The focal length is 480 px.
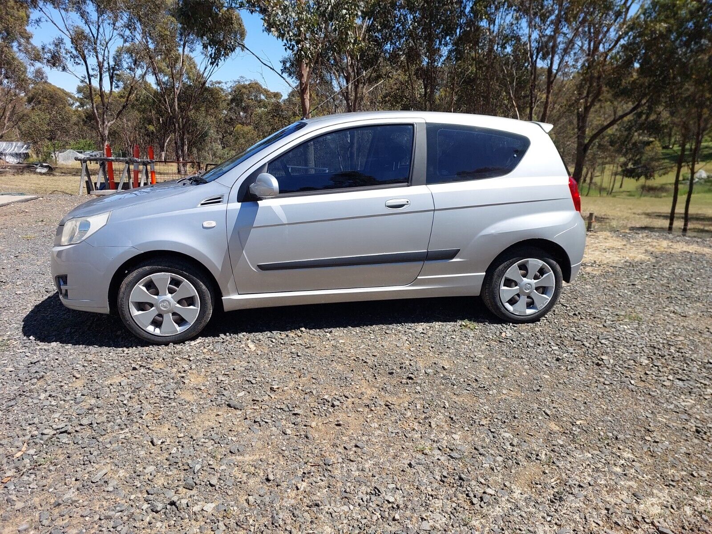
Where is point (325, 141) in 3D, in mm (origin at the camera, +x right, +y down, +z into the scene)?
(-247, -1013, 3910)

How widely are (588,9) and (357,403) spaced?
51.5 feet

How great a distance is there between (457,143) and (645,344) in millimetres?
2320

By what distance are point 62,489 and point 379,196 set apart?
2776mm

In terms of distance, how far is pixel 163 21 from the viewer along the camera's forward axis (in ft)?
79.9

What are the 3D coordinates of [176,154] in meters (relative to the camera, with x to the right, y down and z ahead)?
(-11.37, -7.16, 30.67)

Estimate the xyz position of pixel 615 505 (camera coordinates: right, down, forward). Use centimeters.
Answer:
(123, 113, 229)

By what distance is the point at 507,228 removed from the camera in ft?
13.5

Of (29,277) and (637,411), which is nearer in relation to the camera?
(637,411)

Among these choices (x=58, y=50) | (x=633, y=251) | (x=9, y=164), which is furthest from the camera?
(x=9, y=164)

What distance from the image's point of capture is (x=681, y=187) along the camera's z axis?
134 feet

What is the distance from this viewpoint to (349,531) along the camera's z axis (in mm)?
2113

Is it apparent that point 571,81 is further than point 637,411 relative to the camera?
Yes

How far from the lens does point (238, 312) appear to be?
4.57 meters

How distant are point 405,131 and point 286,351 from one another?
2.05m

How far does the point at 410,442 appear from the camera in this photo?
2711 millimetres

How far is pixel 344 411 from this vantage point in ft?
9.84

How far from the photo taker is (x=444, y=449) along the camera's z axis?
2660 millimetres

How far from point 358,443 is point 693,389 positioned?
2.46 meters

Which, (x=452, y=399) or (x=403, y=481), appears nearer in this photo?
(x=403, y=481)

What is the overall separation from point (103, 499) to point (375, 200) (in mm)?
2649

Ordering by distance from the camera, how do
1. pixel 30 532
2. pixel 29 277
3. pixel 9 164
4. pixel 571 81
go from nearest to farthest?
pixel 30 532 < pixel 29 277 < pixel 571 81 < pixel 9 164

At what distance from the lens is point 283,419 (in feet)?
9.52
